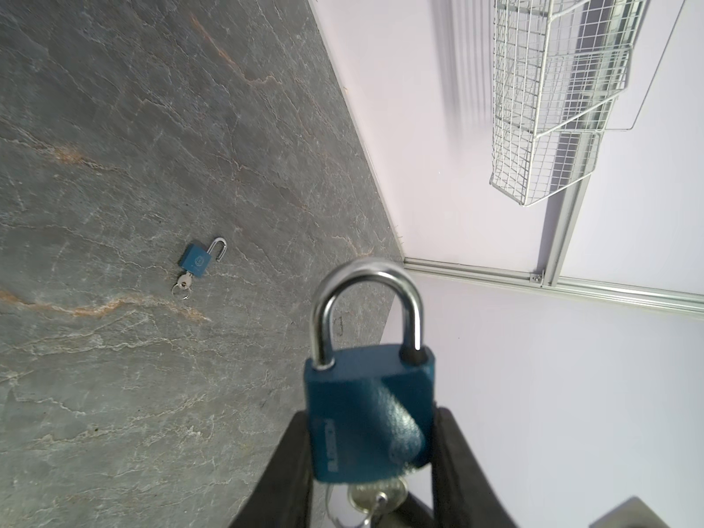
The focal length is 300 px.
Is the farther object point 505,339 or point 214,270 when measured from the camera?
point 505,339

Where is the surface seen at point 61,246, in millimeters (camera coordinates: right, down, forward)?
(-216, -12, 232)

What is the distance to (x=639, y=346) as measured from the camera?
646 mm

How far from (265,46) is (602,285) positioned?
2.803 ft

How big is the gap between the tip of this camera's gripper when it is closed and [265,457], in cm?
44.5

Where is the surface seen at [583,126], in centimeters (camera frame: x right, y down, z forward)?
(34.1, -18.9, 41.7)

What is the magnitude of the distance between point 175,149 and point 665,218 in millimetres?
769

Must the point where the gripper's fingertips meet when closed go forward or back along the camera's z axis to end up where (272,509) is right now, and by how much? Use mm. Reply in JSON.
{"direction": "back", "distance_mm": 38}

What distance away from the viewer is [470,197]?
65.5 centimetres

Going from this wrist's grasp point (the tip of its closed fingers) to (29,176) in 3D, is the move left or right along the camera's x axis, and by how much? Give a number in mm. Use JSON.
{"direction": "left", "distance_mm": 224}

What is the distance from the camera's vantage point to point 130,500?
0.970 ft

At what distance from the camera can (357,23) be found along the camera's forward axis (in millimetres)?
455

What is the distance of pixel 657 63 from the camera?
0.347 meters

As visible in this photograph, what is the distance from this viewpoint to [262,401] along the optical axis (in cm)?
43.5

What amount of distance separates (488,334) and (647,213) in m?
0.400

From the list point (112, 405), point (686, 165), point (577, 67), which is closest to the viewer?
point (112, 405)

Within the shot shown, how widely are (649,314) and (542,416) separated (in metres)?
0.350

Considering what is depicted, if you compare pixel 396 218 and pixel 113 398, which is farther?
pixel 396 218

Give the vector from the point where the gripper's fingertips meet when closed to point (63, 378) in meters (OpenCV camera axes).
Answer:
(-0.227, 0.033, 0.147)

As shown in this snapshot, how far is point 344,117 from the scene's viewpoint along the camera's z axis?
0.530 m

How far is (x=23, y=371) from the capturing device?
223mm

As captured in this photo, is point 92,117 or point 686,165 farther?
point 686,165

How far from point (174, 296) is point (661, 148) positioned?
2.244 feet

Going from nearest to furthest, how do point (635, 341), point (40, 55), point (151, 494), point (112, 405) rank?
point (40, 55) → point (112, 405) → point (151, 494) → point (635, 341)

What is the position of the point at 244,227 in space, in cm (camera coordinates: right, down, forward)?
(-13.1, -4.3, 37.2)

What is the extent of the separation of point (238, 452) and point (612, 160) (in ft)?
2.298

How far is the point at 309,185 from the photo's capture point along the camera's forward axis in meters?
0.471
